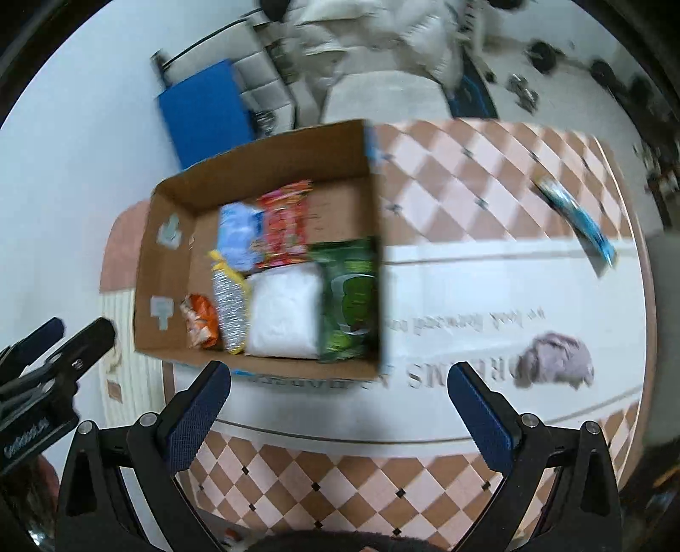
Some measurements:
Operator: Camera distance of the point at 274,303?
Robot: 27.6 centimetres.
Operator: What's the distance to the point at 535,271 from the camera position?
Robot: 26.4 centimetres.
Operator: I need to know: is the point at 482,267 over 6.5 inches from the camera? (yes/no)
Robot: Yes.
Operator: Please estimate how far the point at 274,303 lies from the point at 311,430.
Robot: 17.5 centimetres.
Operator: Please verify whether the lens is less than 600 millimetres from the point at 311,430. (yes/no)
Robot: Yes.
